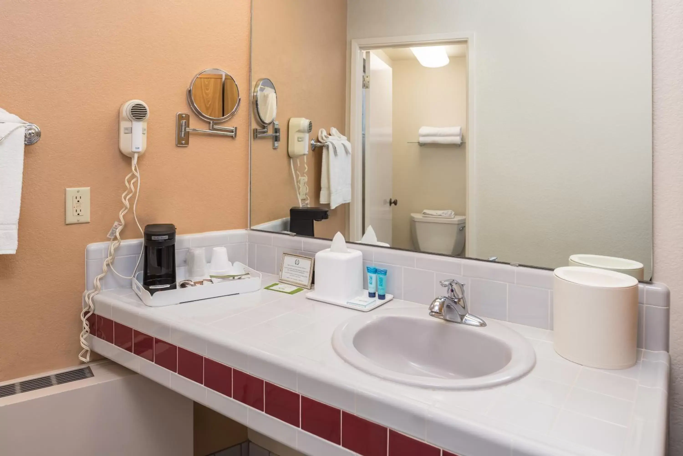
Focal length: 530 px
For the black coffee maker, the width is 0.09 meters.
The estimate for the length of the black coffee maker is 0.21 meters.
The direct distance between the hair dryer coiled cord located at (111, 256) and the wall-mounted hair dryer located at (133, 127) works out to 0.41 meters.
The true length of the wall-mounted hair dryer located at (133, 127), not its pixel size, is 0.18 meters.
The span of the wall-mounted hair dryer located at (133, 127) from edge to edge is 0.09 meters.
